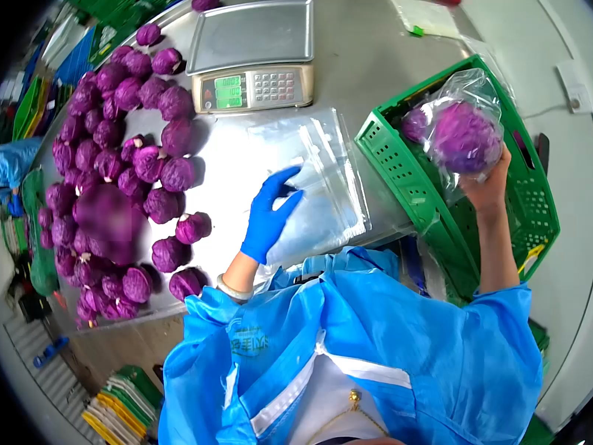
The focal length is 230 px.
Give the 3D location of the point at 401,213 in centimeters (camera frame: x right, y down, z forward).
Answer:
(32.1, -2.9, 64.8)

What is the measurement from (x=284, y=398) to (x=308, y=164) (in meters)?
0.529

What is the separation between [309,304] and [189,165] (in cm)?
49.0

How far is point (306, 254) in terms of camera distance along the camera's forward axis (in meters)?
0.649

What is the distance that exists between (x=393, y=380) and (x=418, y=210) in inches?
18.30

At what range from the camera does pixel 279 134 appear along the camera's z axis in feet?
1.953

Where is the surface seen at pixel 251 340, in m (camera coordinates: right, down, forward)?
(-0.053, 0.134, 0.232)

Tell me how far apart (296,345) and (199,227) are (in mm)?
483

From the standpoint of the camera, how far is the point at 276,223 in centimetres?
35.2

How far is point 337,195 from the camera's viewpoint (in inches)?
23.89

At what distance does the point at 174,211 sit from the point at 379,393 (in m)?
0.640

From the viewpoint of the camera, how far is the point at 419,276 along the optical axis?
1.161 m

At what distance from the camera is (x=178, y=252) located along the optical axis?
59.3 centimetres

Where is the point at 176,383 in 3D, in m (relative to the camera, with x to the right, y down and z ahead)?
(-0.132, 0.166, 0.169)

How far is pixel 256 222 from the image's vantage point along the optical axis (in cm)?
35.7

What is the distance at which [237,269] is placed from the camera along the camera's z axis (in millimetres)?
355

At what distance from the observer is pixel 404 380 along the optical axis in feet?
0.438
